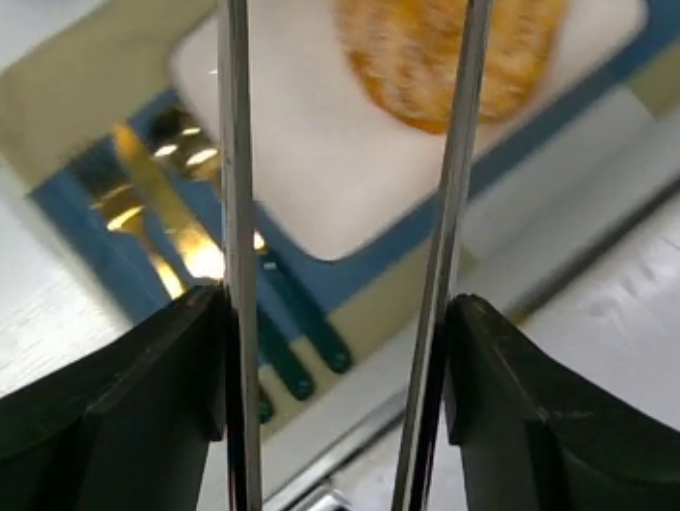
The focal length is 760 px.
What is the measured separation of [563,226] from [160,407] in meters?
0.382

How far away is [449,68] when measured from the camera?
36.4 centimetres

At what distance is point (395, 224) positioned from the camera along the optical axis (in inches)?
17.06

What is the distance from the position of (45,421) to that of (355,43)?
1.018 feet

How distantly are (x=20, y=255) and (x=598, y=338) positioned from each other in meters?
0.344

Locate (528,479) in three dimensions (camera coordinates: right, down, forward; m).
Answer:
(0.019, 0.022, 0.076)

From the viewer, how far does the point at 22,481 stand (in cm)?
6.7

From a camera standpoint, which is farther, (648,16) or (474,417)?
(648,16)

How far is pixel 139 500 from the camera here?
0.326 feet

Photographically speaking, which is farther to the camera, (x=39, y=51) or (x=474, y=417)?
(x=39, y=51)

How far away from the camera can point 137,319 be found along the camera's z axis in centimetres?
43.7

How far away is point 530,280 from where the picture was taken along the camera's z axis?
453 mm

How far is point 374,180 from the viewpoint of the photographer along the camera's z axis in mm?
426

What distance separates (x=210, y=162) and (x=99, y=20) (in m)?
0.102

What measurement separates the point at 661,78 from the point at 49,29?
1.194 feet

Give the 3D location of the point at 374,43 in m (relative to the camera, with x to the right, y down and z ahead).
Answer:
(0.017, -0.103, 0.364)

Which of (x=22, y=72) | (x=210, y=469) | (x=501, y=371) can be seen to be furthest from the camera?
(x=210, y=469)

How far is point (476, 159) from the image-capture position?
1.436 ft

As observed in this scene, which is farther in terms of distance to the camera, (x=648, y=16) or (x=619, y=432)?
(x=648, y=16)

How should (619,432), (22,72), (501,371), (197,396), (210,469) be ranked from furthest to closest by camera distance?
(210,469)
(22,72)
(197,396)
(501,371)
(619,432)

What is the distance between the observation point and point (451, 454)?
1.496 feet

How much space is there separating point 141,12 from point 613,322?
33.3 centimetres

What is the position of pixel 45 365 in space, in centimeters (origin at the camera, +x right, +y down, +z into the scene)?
(-16.9, 6.3, 44.2)
